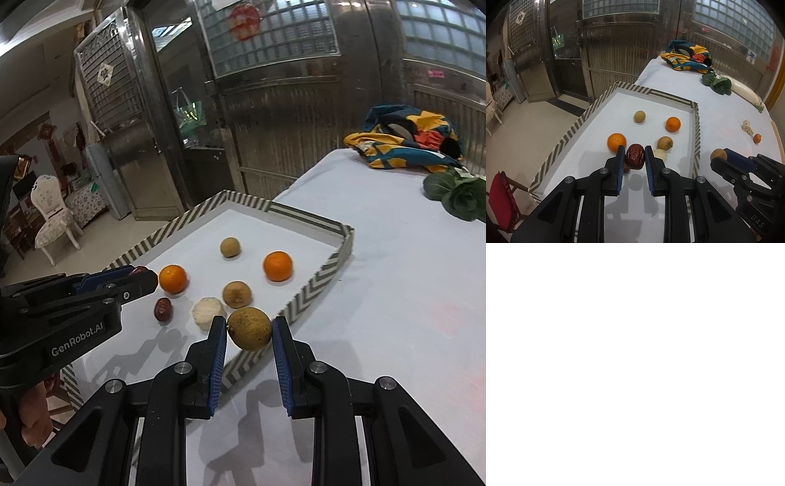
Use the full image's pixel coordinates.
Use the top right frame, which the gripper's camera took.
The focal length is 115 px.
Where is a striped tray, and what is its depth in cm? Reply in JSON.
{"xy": [696, 130], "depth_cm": 21.2}
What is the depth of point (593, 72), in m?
1.00
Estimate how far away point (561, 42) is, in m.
1.03
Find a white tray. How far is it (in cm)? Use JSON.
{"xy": [597, 104], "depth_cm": 25.0}
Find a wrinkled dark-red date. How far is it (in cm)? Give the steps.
Pixel: (635, 159)
Edge pixels: (634, 143), (634, 169)
Size in the image = 169 − 143 = 26 px
Real size ≈ 2.6 cm
Distance = focal length × real size ÷ size in the image = 115 × 2.6 ÷ 26 = 11.5 cm
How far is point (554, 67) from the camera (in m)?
1.28
